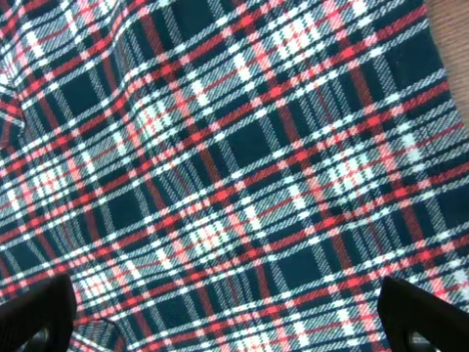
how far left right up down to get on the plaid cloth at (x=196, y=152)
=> Left by 0.9in / up by 0.3in.
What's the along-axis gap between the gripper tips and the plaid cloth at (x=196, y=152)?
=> 3.8in.
